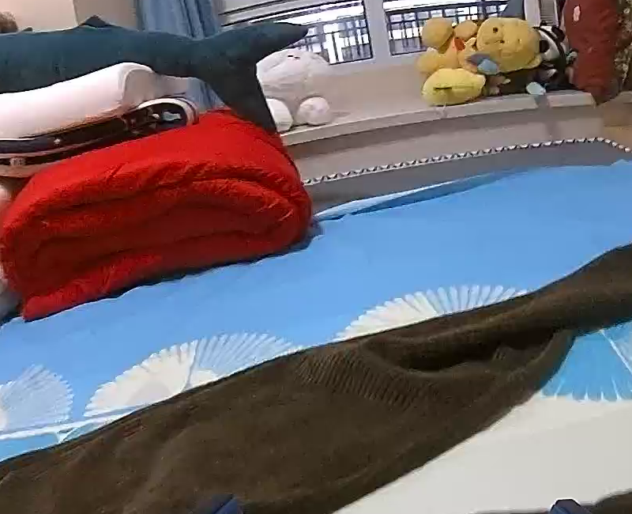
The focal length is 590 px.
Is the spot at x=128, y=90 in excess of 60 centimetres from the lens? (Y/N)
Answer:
Y
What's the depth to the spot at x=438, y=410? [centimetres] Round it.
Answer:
48 centimetres
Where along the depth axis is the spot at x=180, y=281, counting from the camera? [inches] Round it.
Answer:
42 inches
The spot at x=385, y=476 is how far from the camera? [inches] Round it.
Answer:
17 inches
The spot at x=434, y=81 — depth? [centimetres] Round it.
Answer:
151 centimetres
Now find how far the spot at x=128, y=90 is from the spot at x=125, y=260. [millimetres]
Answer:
334 millimetres
